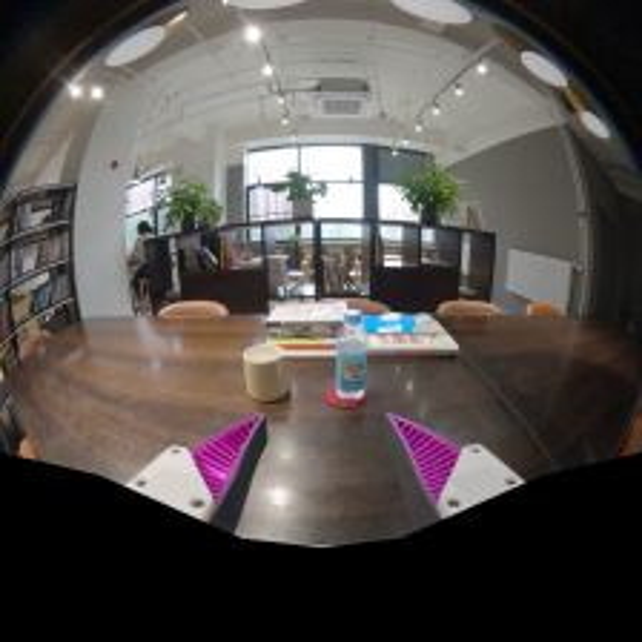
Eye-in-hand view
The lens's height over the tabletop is 30.4 centimetres.
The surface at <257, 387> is 3.5 centimetres above the tabletop.
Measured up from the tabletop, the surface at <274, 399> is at 0.0 centimetres.
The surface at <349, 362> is 8.8 centimetres above the tabletop.
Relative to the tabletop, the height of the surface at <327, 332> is 4.9 centimetres.
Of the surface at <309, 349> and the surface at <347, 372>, the surface at <309, 349> is lower.
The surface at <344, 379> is 5.0 centimetres above the tabletop.
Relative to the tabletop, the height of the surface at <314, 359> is 0.0 centimetres.
